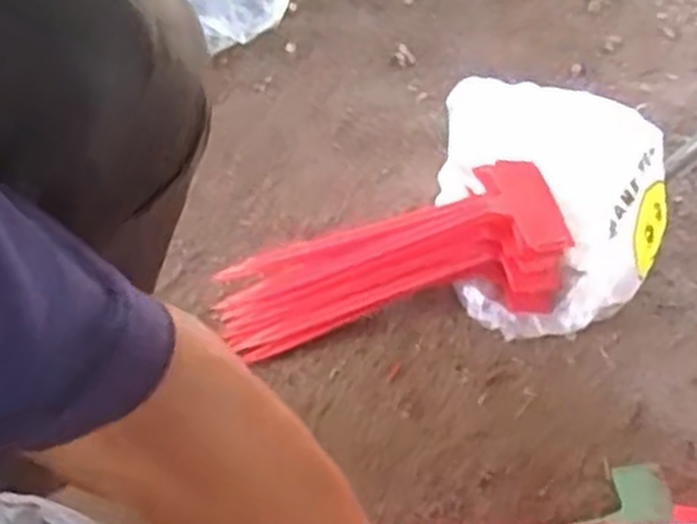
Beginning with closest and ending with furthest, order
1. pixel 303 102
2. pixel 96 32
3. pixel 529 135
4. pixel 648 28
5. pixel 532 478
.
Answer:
pixel 96 32 < pixel 532 478 < pixel 529 135 < pixel 303 102 < pixel 648 28

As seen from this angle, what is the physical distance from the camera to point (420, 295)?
843mm

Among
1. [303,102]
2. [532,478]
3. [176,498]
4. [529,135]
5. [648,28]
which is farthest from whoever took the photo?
[648,28]

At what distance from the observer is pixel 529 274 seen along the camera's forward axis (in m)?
0.823

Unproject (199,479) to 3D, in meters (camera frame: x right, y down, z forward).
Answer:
(-0.061, 0.089, 0.377)

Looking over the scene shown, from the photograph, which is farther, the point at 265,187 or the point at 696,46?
the point at 696,46

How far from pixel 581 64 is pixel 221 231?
50.4 centimetres

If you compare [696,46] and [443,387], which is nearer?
[443,387]

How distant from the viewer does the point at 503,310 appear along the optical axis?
813 mm

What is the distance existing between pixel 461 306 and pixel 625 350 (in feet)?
0.504

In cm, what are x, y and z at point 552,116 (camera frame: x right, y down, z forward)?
(19.1, -13.6, 83.3)

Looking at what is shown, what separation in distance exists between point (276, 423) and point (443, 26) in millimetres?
843

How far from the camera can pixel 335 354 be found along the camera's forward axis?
0.810m

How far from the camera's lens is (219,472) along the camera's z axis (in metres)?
0.379

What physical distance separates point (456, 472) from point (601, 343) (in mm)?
191

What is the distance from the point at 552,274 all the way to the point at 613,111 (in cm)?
16.1

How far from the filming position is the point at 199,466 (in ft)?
1.231

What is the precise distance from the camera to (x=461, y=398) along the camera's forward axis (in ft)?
2.529

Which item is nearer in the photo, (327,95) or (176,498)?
(176,498)

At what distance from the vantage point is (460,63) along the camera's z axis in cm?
108.6

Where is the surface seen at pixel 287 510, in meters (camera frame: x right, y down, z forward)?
(-0.026, 0.108, 0.395)

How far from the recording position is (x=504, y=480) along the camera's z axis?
0.725 meters

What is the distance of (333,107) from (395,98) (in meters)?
0.073
